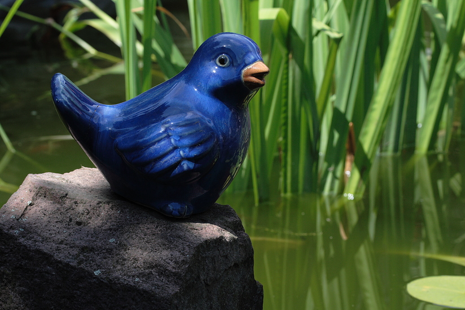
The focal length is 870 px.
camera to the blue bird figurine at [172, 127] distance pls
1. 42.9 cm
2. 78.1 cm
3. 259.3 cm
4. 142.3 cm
2

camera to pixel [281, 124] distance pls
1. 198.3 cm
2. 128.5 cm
2

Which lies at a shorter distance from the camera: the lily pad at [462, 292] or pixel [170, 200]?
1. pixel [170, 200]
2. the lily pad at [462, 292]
1

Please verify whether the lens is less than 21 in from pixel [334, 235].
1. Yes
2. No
2

